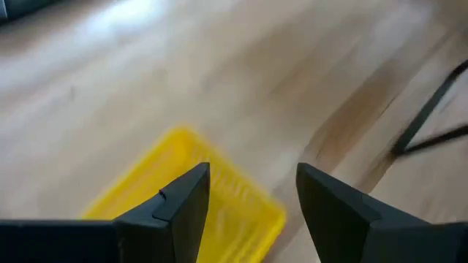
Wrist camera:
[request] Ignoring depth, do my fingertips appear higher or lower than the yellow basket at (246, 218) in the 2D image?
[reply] The fingertips are higher in the 2D image.
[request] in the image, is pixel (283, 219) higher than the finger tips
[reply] No.
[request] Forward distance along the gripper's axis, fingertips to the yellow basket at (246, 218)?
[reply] It's 9.1 cm.
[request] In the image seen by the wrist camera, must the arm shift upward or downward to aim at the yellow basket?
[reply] In the picture, down.
